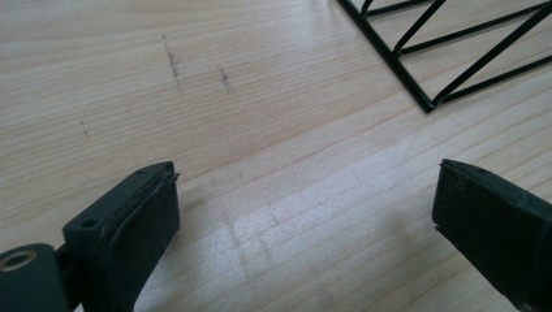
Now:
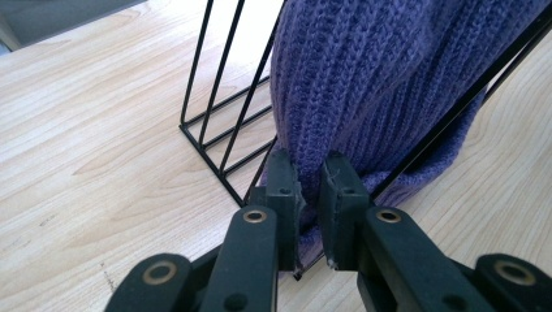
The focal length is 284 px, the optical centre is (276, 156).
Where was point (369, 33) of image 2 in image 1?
moved
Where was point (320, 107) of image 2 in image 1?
moved
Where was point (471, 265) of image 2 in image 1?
out of view
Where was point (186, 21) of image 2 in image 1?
out of view
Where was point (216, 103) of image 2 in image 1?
out of view
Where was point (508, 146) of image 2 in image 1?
out of view
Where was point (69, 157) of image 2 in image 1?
out of view
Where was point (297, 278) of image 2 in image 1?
[424, 112]
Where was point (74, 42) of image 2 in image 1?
out of view
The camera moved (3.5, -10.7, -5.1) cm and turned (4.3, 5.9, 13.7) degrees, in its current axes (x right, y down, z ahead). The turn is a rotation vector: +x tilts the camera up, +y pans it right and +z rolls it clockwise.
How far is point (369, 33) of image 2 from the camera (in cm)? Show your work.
Match in image 1: it moved, so can't triangulate
Depth ≈ 7.0 cm
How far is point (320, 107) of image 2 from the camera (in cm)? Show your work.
Match in image 1: it moved, so can't triangulate
Depth ≈ 7.9 cm
